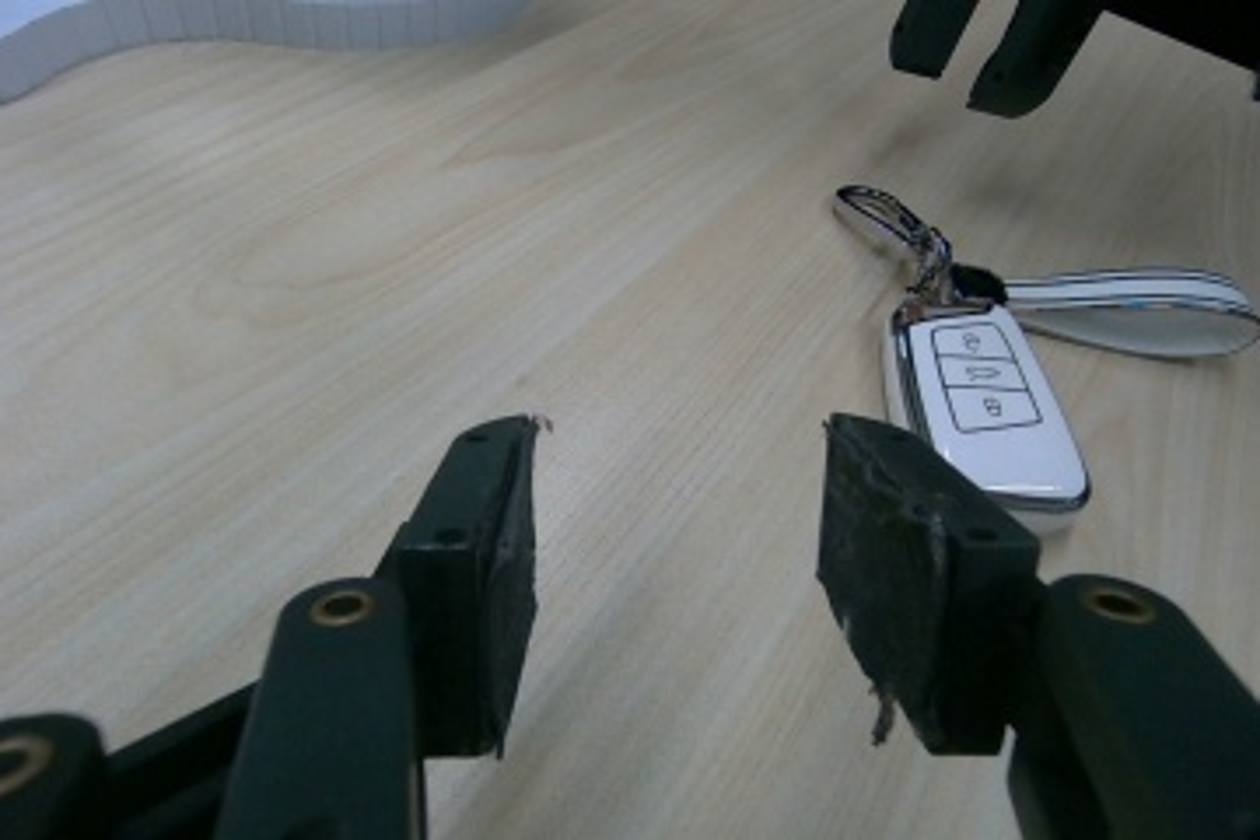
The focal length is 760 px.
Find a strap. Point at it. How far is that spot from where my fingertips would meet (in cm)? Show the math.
Where the fingertips would meet: pixel (684, 470), depth ~ 11.4 cm
Strap: pixel (1167, 313), depth ~ 21.5 cm
Forward = object depth - fingertip depth = 21.5 - 11.4 = 10.1 cm
Right of the fingertips ~ 14.7 cm
Down from the fingertips ~ -3.8 cm
Total distance = sqrt(forward**2 + right**2 + down**2) = sqrt(10.1**2 + 14.7**2 + (-3.8)**2) = 18.2 cm
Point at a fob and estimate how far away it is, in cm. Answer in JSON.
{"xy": [971, 400], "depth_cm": 17.8}
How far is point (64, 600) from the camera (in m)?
0.132
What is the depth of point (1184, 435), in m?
0.208
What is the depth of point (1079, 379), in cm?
21.5
